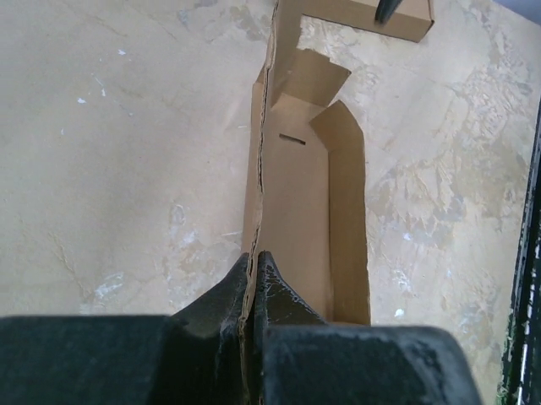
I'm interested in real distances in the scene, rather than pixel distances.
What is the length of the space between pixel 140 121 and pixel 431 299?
331 mm

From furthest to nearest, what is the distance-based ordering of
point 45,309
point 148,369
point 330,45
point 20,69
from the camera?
point 330,45 > point 20,69 > point 45,309 > point 148,369

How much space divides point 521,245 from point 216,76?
15.03 inches

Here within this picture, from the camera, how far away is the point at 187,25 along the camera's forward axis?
1.227 feet

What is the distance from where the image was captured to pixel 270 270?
0.120 m

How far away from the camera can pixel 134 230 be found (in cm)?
28.3

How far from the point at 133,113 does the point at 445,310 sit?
35.8 centimetres

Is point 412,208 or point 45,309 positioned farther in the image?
point 412,208

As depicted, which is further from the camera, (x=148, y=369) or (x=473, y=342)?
(x=473, y=342)

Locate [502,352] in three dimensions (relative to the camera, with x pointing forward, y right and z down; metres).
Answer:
(0.308, 0.216, 0.140)

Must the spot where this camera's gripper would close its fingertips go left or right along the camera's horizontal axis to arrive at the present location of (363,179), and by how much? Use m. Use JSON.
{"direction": "right", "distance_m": 0.087}

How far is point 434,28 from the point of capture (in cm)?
45.9

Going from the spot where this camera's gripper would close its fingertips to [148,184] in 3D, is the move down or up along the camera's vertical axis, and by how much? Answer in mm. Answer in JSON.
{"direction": "up", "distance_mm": 44}

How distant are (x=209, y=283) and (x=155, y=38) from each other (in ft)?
0.901

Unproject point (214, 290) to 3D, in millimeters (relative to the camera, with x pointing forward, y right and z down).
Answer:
(98, -18, 25)

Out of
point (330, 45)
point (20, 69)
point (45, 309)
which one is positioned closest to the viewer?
point (45, 309)

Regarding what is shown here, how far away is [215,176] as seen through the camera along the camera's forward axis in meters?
0.315

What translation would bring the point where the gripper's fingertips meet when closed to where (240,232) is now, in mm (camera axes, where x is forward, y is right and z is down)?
(152, -23, 0)

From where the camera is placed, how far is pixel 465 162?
0.382 metres

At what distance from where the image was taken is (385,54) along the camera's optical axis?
42.0 cm

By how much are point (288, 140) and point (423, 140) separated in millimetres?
167

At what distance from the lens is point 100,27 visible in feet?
1.149

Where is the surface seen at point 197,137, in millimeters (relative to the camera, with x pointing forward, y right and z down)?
(326, -77, -68)

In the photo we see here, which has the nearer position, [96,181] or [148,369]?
[148,369]

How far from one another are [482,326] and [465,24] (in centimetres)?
42.2

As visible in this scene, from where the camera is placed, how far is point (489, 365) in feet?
0.988

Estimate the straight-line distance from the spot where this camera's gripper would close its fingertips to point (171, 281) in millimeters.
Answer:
153
